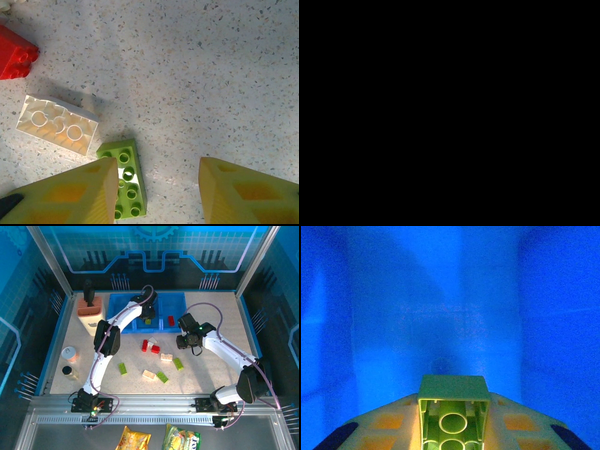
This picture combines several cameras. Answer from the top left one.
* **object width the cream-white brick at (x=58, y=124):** 1.4 in
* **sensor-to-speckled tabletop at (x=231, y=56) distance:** 8.1 in
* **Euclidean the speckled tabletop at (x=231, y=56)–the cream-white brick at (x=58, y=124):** 6.2 in
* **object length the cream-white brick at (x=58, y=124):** 2.5 in
